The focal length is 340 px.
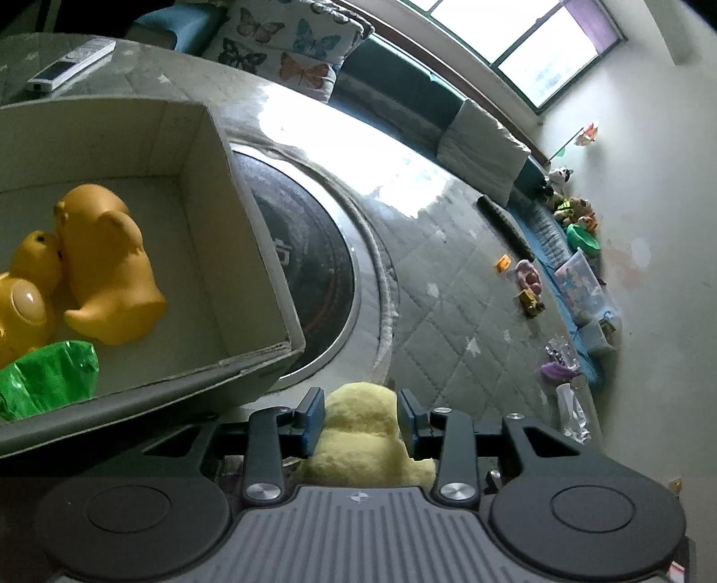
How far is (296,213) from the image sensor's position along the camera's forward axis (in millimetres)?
282

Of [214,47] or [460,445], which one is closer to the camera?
[460,445]

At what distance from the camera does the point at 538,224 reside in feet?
6.54

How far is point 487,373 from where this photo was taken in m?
0.32

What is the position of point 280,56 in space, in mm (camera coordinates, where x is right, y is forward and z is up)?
(-336, 1058, 1085)

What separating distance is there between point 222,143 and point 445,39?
2.52 metres

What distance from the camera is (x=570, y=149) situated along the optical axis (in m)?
2.01

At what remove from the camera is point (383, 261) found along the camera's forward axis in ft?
1.03

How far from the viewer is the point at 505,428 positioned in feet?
0.27

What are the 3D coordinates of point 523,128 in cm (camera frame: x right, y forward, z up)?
(140.7, 229.4, 161.1)

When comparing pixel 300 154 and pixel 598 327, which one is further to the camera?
pixel 598 327

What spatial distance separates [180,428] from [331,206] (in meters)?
0.28

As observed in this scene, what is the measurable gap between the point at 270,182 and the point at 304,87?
4.009 feet

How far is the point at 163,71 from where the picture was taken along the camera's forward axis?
27.7cm

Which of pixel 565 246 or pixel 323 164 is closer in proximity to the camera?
pixel 323 164

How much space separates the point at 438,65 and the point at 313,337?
224.6cm

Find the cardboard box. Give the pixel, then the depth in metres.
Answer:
(250, 251), 0.147 metres

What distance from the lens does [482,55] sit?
6.324 ft

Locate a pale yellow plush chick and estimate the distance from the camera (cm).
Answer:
[359, 417], 14.4 cm
